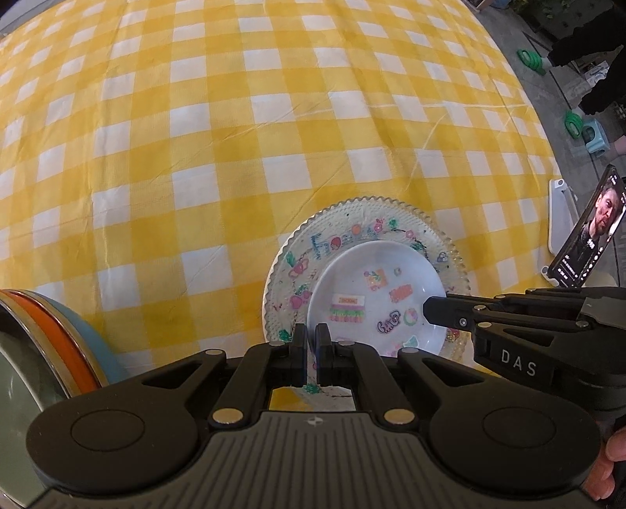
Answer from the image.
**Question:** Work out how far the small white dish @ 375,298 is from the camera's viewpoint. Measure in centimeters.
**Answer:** 17.9 centimeters

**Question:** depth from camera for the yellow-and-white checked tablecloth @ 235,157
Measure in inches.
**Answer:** 7.5 inches

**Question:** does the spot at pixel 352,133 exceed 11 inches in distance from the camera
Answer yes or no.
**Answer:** no

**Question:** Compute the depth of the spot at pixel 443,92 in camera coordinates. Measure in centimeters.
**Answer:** 25.2 centimeters

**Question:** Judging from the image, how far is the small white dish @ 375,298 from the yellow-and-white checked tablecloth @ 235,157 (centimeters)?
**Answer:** 13.4 centimeters

